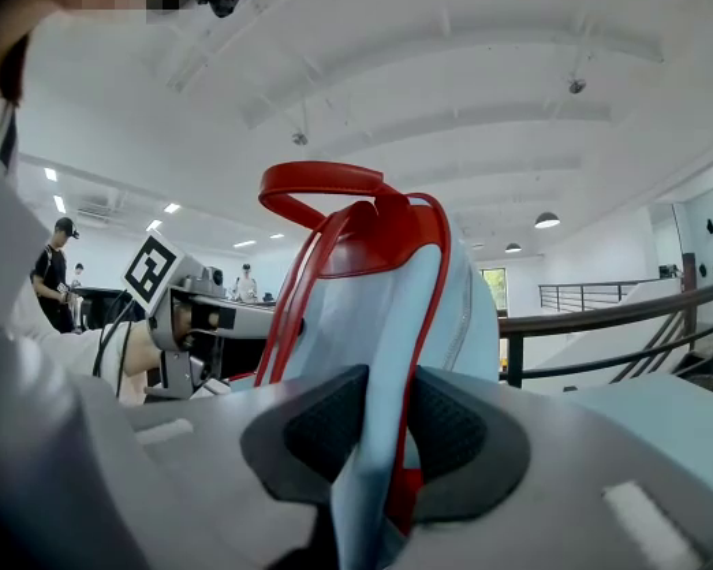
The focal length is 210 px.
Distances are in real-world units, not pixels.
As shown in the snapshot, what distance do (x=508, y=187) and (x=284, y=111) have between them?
5.371 metres

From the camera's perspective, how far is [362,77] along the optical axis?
73.93 inches

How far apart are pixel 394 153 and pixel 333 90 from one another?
5.904ft

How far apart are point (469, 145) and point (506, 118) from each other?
92.2 cm

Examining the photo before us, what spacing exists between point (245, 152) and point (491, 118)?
439.9 cm

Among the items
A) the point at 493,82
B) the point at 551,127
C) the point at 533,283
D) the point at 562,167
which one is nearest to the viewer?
the point at 493,82

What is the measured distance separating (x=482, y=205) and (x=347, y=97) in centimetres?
473.2

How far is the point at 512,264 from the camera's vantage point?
6838 mm

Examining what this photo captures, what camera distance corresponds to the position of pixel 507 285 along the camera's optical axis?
23.142 ft

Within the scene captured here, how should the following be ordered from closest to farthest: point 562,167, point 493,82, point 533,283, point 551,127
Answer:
point 493,82
point 551,127
point 562,167
point 533,283

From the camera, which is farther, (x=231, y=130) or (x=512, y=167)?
(x=512, y=167)

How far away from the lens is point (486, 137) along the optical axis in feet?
9.131

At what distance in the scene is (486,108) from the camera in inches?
86.57

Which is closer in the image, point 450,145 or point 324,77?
point 324,77

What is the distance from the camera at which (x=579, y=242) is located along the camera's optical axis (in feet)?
11.482

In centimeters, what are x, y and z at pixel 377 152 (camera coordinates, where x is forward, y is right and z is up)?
(356.9, 35.9, 260.6)

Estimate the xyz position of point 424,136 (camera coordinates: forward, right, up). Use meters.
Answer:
(3.016, 1.155, 2.678)

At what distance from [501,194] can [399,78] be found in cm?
432.9

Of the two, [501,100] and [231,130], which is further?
[231,130]

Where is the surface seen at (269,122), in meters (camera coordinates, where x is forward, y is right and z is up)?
(2.568, -1.431, 2.446)

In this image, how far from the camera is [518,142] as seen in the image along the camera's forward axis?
269.7 cm

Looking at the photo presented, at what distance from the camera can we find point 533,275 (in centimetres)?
638.0

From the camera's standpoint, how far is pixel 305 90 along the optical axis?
2.104m
